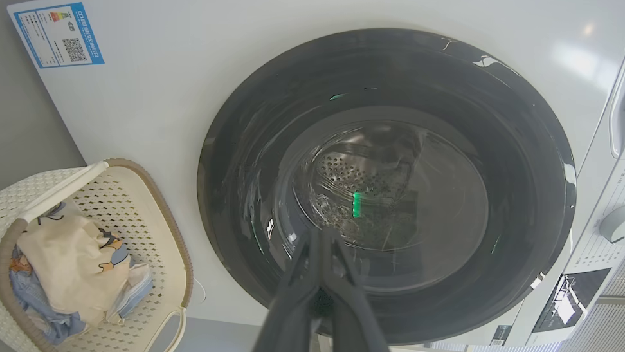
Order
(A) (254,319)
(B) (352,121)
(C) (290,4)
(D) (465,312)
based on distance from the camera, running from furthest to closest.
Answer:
(A) (254,319)
(D) (465,312)
(B) (352,121)
(C) (290,4)

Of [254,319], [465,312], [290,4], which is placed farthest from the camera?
[254,319]

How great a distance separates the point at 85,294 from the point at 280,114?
1.103 feet

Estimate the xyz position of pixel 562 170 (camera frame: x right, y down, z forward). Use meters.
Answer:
(0.258, -0.006, 0.309)

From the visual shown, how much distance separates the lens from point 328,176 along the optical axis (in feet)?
1.506

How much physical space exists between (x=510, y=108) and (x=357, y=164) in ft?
0.661

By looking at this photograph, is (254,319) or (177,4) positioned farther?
(254,319)

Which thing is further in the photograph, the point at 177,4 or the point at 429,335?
the point at 429,335

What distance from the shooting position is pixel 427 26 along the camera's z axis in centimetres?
30.0

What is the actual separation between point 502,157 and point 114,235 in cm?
54.3

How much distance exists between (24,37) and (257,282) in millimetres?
432

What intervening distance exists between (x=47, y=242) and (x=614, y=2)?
0.627 meters

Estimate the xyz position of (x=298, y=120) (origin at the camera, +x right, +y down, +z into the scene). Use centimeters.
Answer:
(-1.5, -6.2, 35.8)

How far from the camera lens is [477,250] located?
0.418m

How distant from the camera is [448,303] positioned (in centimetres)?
45.9

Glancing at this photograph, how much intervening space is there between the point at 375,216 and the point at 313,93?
0.233 m

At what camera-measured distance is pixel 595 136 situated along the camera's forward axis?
32.0 cm

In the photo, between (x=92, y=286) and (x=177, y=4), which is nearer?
(x=177, y=4)

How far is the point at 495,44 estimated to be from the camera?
29.6 cm

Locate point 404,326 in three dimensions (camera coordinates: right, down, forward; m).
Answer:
(0.145, 0.238, 0.490)

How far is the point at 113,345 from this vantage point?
46.0 cm

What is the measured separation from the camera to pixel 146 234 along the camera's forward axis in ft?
1.658

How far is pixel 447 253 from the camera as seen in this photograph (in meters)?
0.450
